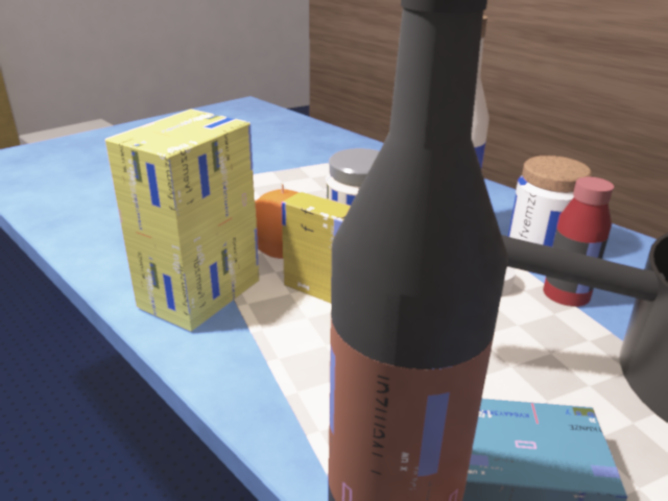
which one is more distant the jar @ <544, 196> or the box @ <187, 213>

jar

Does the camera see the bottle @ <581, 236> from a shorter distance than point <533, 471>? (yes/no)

no

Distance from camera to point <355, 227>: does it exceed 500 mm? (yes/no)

no

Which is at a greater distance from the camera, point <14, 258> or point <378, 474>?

point <14, 258>

